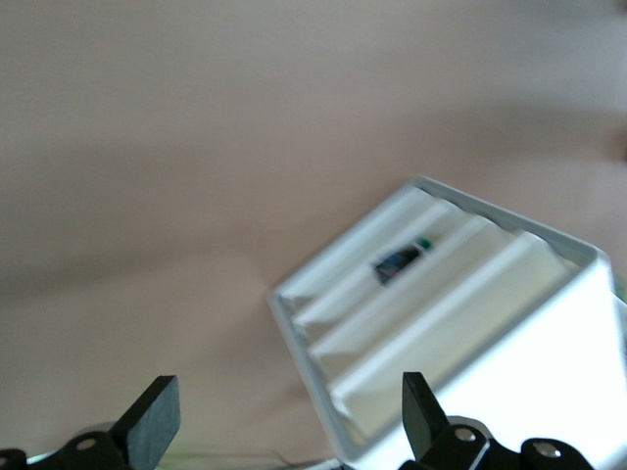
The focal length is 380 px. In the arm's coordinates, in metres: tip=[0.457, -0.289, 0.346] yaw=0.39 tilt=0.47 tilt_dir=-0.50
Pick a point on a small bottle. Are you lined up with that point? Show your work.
Small bottle: at (401, 261)
Going straight down, the gripper lands at: (218, 173)
Gap right in the picture ≈ 0.200 m
Gap up in the picture ≈ -0.107 m
Picture right, in the arm's axes = (cos(yaw), sin(yaw)) = (cos(0.39), sin(0.39)) = (0.925, 0.380)
Picture up, in the arm's axes = (-sin(yaw), cos(yaw)) = (-0.380, 0.925)
Move = gap right × picture right + gap up × picture up = 0.200 × (0.925, 0.380) + (-0.107) × (-0.380, 0.925) = (0.226, -0.023) m
New position = tip + move = (0.457, -0.289) + (0.226, -0.023) = (0.683, -0.312) m
Length of the move = √(0.226² + (-0.023)²) = 0.227 m
Lined up (within 0.02 m)? 0.227 ≥ 0.02, so no
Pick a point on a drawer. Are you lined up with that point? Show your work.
Drawer: at (339, 263)
Going straight down, the gripper lands at: (218, 173)
Gap right in the picture ≈ 0.152 m
Gap up in the picture ≈ -0.146 m
Picture right, in the arm's axes = (cos(yaw), sin(yaw)) = (cos(0.39), sin(0.39)) = (0.925, 0.380)
Picture up, in the arm's axes = (-sin(yaw), cos(yaw)) = (-0.380, 0.925)
Move = gap right × picture right + gap up × picture up = 0.152 × (0.925, 0.380) + (-0.146) × (-0.380, 0.925) = (0.196, -0.077) m
New position = tip + move = (0.457, -0.289) + (0.196, -0.077) = (0.653, -0.366) m
Length of the move = √(0.196² + (-0.077)²) = 0.211 m
Lined up (within 0.02 m)? 0.211 ≥ 0.02, so no
